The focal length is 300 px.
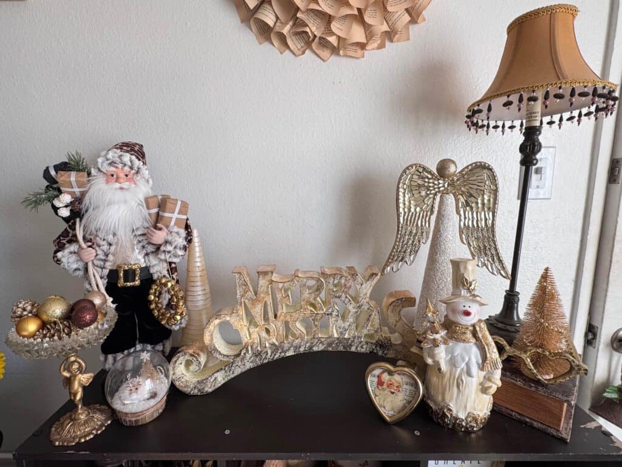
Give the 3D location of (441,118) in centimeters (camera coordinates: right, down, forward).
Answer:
(36, -32, 83)

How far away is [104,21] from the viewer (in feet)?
2.59

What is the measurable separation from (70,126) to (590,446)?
1387 mm

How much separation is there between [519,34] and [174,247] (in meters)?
0.86

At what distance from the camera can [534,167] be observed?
0.84 m

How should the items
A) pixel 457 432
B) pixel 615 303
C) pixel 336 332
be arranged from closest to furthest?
1. pixel 457 432
2. pixel 336 332
3. pixel 615 303

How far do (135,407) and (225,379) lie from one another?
18cm

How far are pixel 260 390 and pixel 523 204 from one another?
74 cm

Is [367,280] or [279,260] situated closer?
[367,280]

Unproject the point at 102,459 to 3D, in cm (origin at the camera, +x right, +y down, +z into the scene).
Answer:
(-37, 40, 53)

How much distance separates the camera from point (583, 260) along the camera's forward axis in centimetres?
86

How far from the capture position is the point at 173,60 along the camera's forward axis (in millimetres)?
805

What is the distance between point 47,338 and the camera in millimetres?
531

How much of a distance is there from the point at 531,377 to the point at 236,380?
629 mm

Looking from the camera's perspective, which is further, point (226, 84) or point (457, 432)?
point (226, 84)

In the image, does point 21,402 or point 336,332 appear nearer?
point 336,332

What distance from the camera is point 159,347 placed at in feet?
2.45

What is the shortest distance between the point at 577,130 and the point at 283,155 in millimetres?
812

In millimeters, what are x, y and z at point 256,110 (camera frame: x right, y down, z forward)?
(-150, -339, 826)

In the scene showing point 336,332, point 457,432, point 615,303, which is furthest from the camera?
point 615,303

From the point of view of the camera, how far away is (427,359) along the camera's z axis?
1.86 feet

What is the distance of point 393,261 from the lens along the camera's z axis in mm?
747

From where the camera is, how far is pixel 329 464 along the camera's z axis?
2.47 feet
